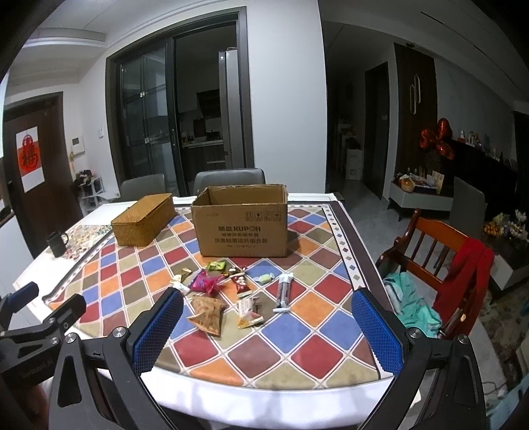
When the woven basket at pixel (136, 227) and the brown cardboard box at pixel (235, 220) are compared by camera distance, the farther is the woven basket.
The real width of the brown cardboard box at pixel (235, 220) is roughly 0.225 metres.
